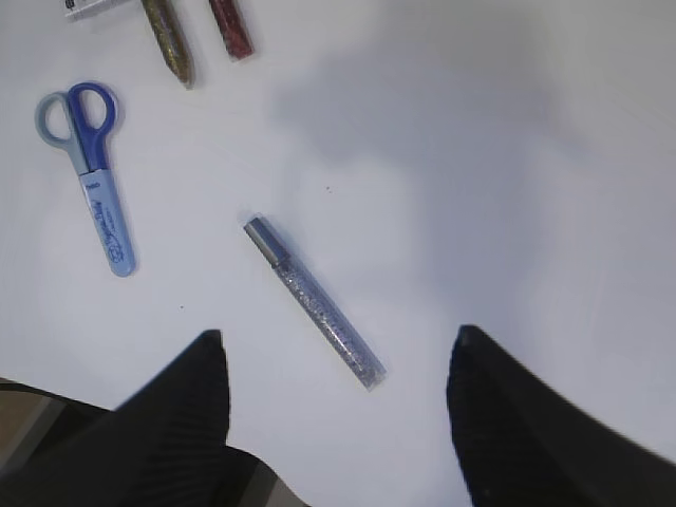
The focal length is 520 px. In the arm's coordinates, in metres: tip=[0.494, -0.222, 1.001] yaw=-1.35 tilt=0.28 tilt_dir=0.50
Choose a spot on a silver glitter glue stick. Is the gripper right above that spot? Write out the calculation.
Silver glitter glue stick: pixel (327, 317)
Spot straight below the gripper: (355, 224)
Offset right in the picture ≈ -0.017 m
Offset up in the picture ≈ -0.057 m
Picture right, in the arm's axes = (cos(yaw), sin(yaw)) = (cos(-1.35), sin(-1.35)) = (0.219, -0.976)
Picture up, in the arm's axes = (-sin(yaw), cos(yaw)) = (0.976, 0.219)
Move = offset right * picture right + offset up * picture up = -0.017 * (0.219, -0.976) + (-0.057) * (0.976, 0.219) = (-0.059, 0.004) m
New position = tip + move = (0.494, -0.222) + (-0.059, 0.004) = (0.435, -0.218) m
Distance to move = sqrt((-0.059)^2 + 0.004^2) = 0.059 m
Lined up (within 0.02 m)? 0.059 >= 0.02, so no
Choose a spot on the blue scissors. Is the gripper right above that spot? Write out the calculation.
Blue scissors: pixel (86, 143)
Spot straight below the gripper: (355, 224)
Offset right in the picture ≈ -0.168 m
Offset up in the picture ≈ 0.050 m
Picture right, in the arm's axes = (cos(yaw), sin(yaw)) = (cos(-1.35), sin(-1.35)) = (0.219, -0.976)
Picture up, in the arm's axes = (-sin(yaw), cos(yaw)) = (0.976, 0.219)
Move = offset right * picture right + offset up * picture up = -0.168 * (0.219, -0.976) + 0.050 * (0.976, 0.219) = (0.012, 0.175) m
New position = tip + move = (0.494, -0.222) + (0.012, 0.175) = (0.506, -0.047) m
Distance to move = sqrt(0.012^2 + 0.175^2) = 0.175 m
Lined up (within 0.02 m)? 0.175 >= 0.02, so no
